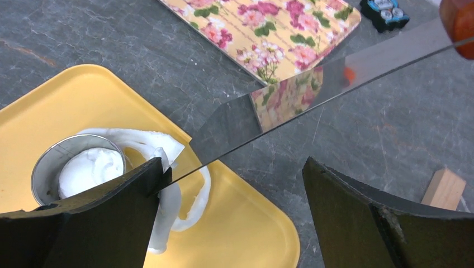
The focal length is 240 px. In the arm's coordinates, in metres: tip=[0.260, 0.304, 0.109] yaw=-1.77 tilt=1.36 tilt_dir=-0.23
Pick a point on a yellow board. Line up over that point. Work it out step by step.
Yellow board: pixel (242, 235)
Going straight down, the gripper lands at: (220, 196)
Error right in the image ≈ 0.022 m
Error up in the image ≈ -0.035 m
Image right, in the arm's axes = (cos(yaw), sin(yaw)) = (cos(-1.77), sin(-1.77)) = (-0.198, -0.980)
Image up, in the arm's axes = (-sin(yaw), cos(yaw)) = (0.980, -0.198)
Move = error right * image right + error up * image up = 0.022 * (-0.198, -0.980) + (-0.035) * (0.980, -0.198) = (-0.039, -0.015) m
Target = tip + move = (0.260, 0.304) + (-0.039, -0.015) = (0.221, 0.289) m
Length of the move = sqrt((-0.039)^2 + (-0.015)^2) = 0.042 m
Already lined up (within 0.02 m)? 0.042 >= 0.02, so no
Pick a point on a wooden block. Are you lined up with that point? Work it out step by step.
Wooden block: pixel (443, 194)
Going straight down, the gripper lands at: (220, 196)
Error right in the image ≈ 0.235 m
Error up in the image ≈ 0.007 m
Image right, in the arm's axes = (cos(yaw), sin(yaw)) = (cos(-1.77), sin(-1.77)) = (-0.198, -0.980)
Image up, in the arm's axes = (-sin(yaw), cos(yaw)) = (0.980, -0.198)
Move = error right * image right + error up * image up = 0.235 * (-0.198, -0.980) + 0.007 * (0.980, -0.198) = (-0.040, -0.232) m
Target = tip + move = (0.260, 0.304) + (-0.040, -0.232) = (0.220, 0.072) m
Length of the move = sqrt((-0.040)^2 + (-0.232)^2) = 0.235 m
Lined up (within 0.02 m)? 0.235 >= 0.02, so no
